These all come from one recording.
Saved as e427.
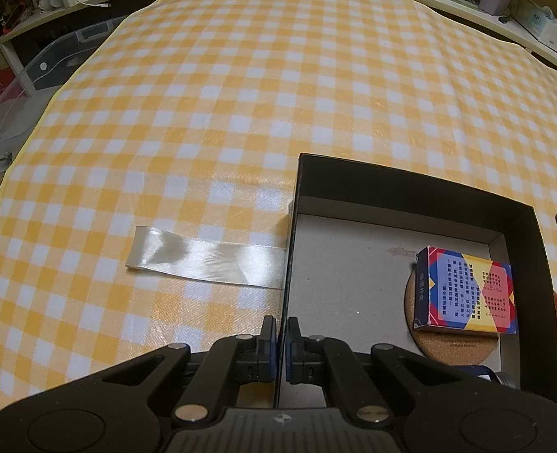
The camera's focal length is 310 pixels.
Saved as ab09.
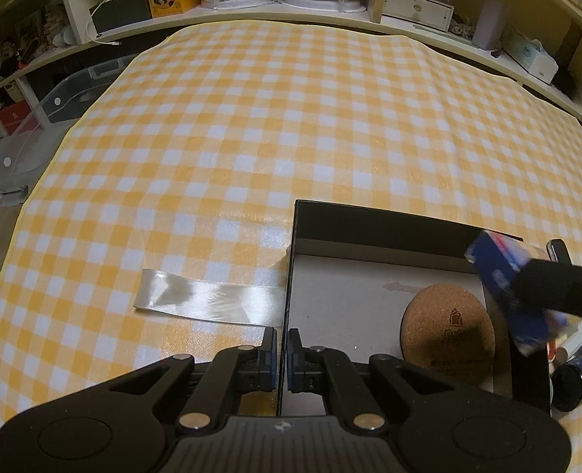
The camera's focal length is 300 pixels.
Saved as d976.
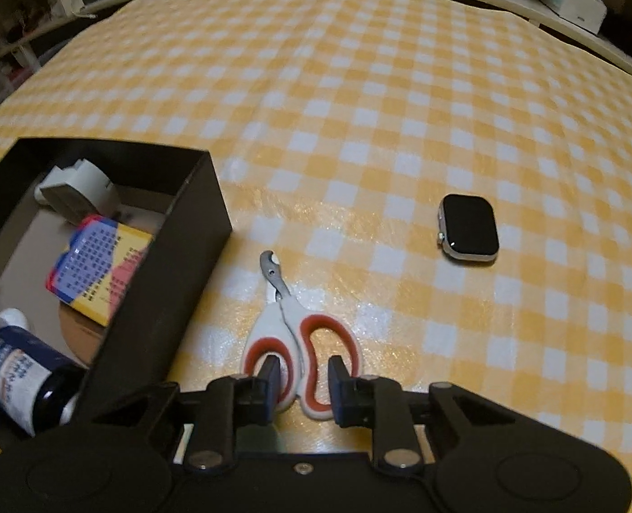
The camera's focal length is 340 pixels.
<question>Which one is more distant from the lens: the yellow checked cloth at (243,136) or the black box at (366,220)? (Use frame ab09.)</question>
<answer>The yellow checked cloth</answer>
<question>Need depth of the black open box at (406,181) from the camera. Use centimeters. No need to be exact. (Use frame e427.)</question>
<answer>19 cm</answer>
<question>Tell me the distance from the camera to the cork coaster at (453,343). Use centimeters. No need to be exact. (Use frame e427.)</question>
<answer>19 cm</answer>
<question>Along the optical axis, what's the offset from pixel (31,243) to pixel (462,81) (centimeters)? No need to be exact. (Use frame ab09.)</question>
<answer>19 cm</answer>
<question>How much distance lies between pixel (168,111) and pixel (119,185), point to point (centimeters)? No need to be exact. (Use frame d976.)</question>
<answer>11 cm</answer>
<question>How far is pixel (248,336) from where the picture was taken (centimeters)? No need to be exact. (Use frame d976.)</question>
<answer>17 cm</answer>
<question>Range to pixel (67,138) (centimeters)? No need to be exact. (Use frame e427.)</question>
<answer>26 cm</answer>
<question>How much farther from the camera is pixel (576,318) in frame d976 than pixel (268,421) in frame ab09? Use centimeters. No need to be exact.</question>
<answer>11 cm</answer>
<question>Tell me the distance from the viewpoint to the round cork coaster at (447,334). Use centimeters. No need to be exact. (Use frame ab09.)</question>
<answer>21 cm</answer>
